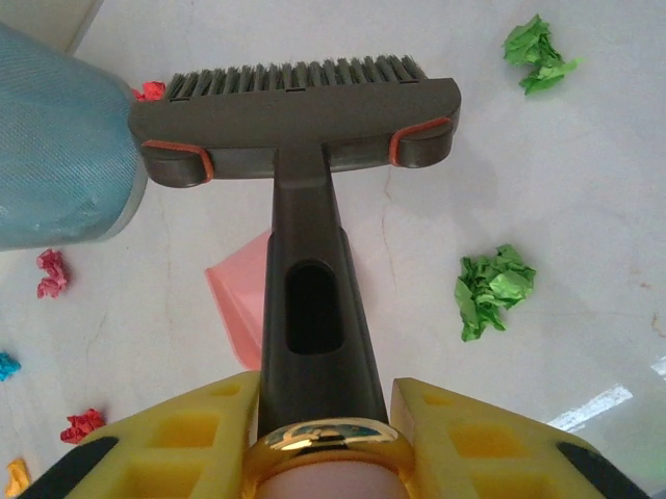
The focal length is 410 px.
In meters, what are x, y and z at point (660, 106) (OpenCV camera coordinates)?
(0.215, -0.093, 0.264)

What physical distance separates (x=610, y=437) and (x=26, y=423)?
72.1 cm

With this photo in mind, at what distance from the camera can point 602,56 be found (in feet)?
0.91

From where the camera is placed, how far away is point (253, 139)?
148mm

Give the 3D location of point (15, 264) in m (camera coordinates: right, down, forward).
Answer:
(-0.460, 0.022, 0.589)

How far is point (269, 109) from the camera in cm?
15.7

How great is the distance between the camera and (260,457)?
67 millimetres

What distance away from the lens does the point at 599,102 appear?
27.8 centimetres

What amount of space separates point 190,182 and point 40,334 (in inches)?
22.25

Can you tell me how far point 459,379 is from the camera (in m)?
0.33

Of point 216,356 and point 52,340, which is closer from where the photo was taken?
point 216,356

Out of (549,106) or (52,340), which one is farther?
(52,340)

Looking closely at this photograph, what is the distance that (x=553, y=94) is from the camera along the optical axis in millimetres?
290

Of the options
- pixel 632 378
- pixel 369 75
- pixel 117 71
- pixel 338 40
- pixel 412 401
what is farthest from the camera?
pixel 117 71

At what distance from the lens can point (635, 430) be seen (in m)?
0.28

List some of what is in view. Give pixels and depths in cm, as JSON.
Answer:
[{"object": "brush", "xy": [303, 115], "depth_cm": 15.4}]

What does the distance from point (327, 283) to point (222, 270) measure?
34.3 centimetres

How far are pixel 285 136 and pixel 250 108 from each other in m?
0.02
